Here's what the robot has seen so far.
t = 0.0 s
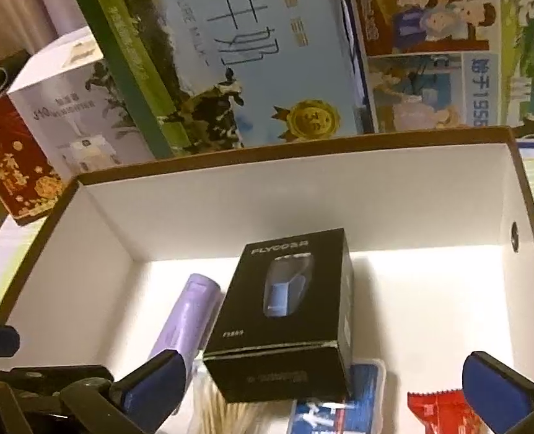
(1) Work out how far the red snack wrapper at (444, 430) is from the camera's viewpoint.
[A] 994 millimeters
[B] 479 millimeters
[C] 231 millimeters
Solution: C
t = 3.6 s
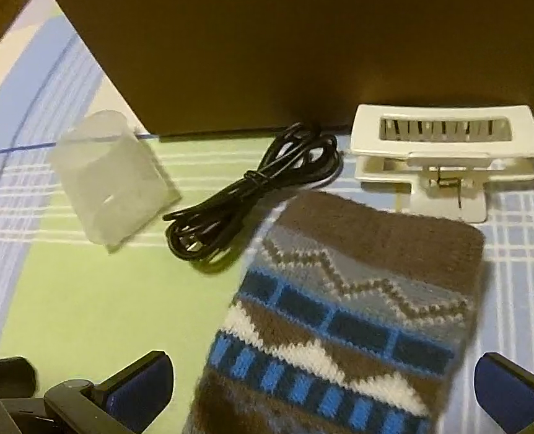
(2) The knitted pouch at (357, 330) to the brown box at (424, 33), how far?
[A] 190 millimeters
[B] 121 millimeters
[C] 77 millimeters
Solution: B
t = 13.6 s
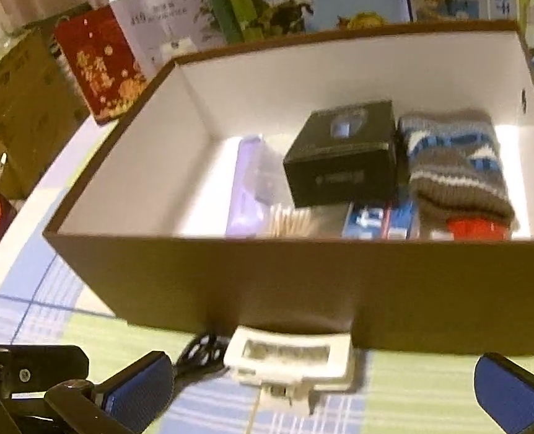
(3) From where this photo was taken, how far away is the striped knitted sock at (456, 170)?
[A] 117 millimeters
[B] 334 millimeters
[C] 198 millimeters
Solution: B
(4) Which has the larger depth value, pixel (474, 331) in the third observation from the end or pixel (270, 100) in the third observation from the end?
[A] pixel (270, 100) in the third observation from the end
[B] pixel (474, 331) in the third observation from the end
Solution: A
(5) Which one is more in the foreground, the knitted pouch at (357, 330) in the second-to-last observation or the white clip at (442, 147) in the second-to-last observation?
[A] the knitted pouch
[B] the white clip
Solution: A
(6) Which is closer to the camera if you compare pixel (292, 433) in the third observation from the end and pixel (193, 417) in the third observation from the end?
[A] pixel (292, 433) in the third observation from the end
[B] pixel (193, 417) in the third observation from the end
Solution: A
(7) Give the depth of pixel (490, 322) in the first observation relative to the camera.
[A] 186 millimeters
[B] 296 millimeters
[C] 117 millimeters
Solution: B
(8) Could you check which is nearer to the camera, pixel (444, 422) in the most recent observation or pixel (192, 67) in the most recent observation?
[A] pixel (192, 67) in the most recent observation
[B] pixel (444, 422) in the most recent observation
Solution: B
